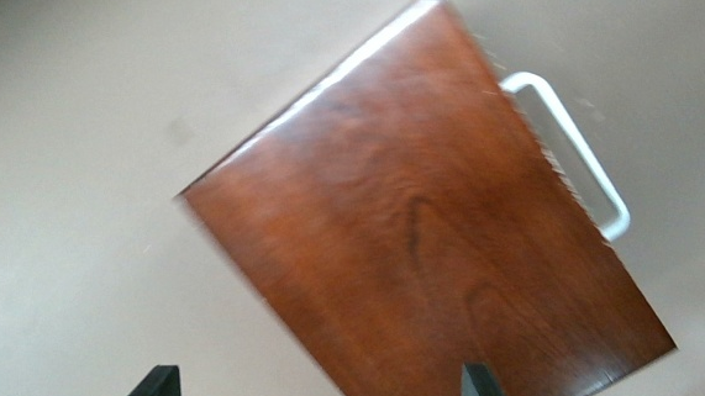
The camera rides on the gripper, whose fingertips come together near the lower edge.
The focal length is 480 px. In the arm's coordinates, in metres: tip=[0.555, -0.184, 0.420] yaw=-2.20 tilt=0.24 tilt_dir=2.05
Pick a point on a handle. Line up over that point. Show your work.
Handle: at (517, 80)
Spot straight below the gripper: (369, 199)
Error right in the image ≈ 0.115 m
Error up in the image ≈ 0.086 m
Image right, in the arm's axes = (cos(yaw), sin(yaw)) = (cos(-2.20), sin(-2.20)) = (-0.589, -0.808)
Image up, in the arm's axes = (-sin(yaw), cos(yaw)) = (0.808, -0.589)
Move = error right × image right + error up × image up = 0.115 × (-0.589, -0.808) + 0.086 × (0.808, -0.589) = (0.002, -0.144) m
New position = tip + move = (0.555, -0.184) + (0.002, -0.144) = (0.557, -0.328) m
Distance to move = √(0.002² + (-0.144)²) = 0.144 m
Lined up already (within 0.02 m)? 0.144 ≥ 0.02, so no
